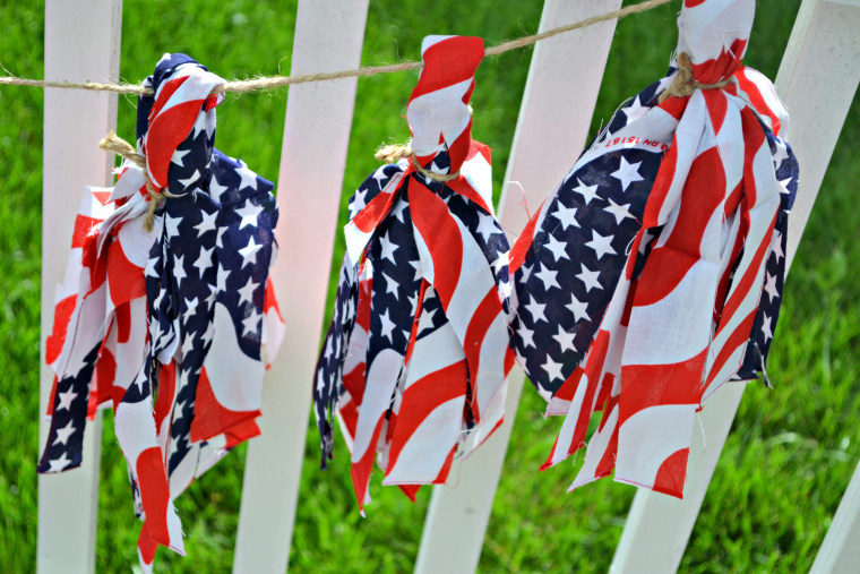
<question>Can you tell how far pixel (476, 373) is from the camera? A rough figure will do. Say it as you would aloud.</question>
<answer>seventy-seven centimetres</answer>
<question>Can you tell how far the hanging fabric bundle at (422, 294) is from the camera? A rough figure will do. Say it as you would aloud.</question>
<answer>seventy-five centimetres</answer>
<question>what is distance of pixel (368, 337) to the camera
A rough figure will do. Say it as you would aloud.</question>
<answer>seventy-eight centimetres</answer>
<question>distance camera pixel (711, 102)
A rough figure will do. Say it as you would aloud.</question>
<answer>sixty-nine centimetres</answer>
